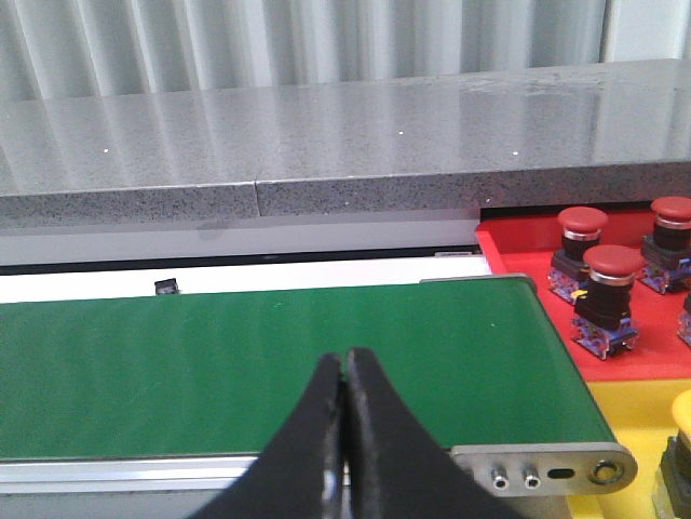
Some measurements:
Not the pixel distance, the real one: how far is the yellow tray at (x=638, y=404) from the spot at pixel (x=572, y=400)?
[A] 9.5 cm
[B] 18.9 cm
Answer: A
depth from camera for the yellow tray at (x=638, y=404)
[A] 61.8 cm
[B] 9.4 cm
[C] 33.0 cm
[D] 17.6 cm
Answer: C
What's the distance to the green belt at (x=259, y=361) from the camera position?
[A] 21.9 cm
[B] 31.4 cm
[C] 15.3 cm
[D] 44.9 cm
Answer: B
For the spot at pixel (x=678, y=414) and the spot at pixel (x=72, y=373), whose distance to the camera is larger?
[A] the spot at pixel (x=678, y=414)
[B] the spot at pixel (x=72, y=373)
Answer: B
